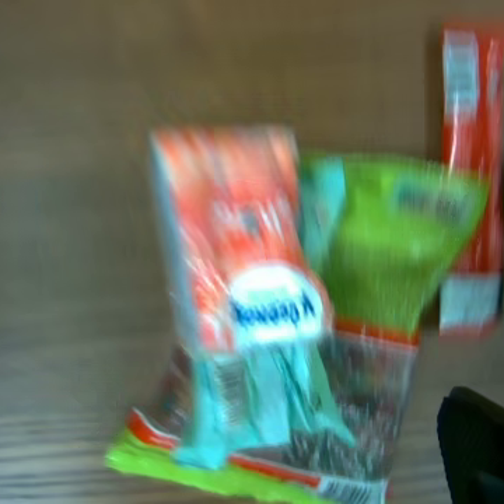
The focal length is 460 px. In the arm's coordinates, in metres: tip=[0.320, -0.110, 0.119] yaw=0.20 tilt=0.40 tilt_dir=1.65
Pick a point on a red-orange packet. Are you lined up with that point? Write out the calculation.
Red-orange packet: pixel (473, 42)
Going straight down, the gripper lands at: (203, 332)
Error right in the picture ~ 0.134 m
Error up in the picture ~ 0.132 m
Picture right, in the arm's axes = (cos(yaw), sin(yaw)) = (cos(0.20), sin(0.20)) = (0.980, 0.199)
Picture up, in the arm's axes = (-sin(yaw), cos(yaw)) = (-0.199, 0.980)
Move = error right * picture right + error up * picture up = 0.134 * (0.980, 0.199) + 0.132 * (-0.199, 0.980) = (0.105, 0.156) m
New position = tip + move = (0.320, -0.110) + (0.105, 0.156) = (0.425, 0.046) m
Distance to move = sqrt(0.105**2 + 0.156**2) = 0.188 m
Lined up (within 0.02 m)? 0.188 >= 0.02, so no
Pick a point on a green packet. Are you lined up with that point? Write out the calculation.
Green packet: pixel (392, 212)
Going straight down, the gripper lands at: (203, 332)
Error right in the picture ~ 0.090 m
Error up in the picture ~ 0.047 m
Picture right, in the arm's axes = (cos(yaw), sin(yaw)) = (cos(0.20), sin(0.20)) = (0.980, 0.199)
Picture up, in the arm's axes = (-sin(yaw), cos(yaw)) = (-0.199, 0.980)
Move = error right * picture right + error up * picture up = 0.090 * (0.980, 0.199) + 0.047 * (-0.199, 0.980) = (0.079, 0.064) m
New position = tip + move = (0.320, -0.110) + (0.079, 0.064) = (0.399, -0.046) m
Distance to move = sqrt(0.079**2 + 0.064**2) = 0.102 m
Lined up (within 0.02 m)? 0.102 >= 0.02, so no
